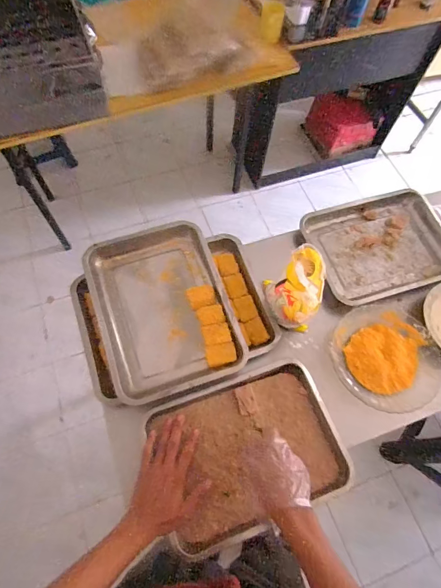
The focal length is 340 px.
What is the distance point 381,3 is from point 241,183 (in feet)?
2.864

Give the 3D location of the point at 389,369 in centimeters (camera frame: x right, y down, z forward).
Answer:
(34.0, 15.2, 68.3)

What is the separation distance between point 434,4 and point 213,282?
4.881 feet

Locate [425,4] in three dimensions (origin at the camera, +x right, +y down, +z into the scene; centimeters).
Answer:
(77.2, -108.9, 134.2)

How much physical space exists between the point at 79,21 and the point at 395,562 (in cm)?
217.8

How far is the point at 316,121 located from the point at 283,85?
0.269 metres

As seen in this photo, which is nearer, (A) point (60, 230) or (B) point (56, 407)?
(B) point (56, 407)

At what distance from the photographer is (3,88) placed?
1.048 meters

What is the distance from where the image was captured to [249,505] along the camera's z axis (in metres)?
0.575

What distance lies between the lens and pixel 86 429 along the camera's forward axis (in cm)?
135.0

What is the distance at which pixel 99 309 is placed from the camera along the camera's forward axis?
0.659 metres

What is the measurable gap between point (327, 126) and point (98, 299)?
158.4cm

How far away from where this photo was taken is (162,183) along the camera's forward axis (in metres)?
1.880

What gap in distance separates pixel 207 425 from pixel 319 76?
1.569 meters

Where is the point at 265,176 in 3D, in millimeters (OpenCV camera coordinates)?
(240, -626, 1849)

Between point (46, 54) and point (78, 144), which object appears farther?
point (78, 144)

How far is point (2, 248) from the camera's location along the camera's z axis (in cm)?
174.8

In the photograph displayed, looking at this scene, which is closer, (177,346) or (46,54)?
(177,346)

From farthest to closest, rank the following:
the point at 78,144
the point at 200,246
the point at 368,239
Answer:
the point at 78,144
the point at 368,239
the point at 200,246

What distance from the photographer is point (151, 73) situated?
3.685 feet

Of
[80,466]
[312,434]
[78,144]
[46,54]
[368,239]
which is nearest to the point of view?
[312,434]

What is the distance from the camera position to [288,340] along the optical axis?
0.723m

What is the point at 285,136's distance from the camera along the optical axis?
1729mm
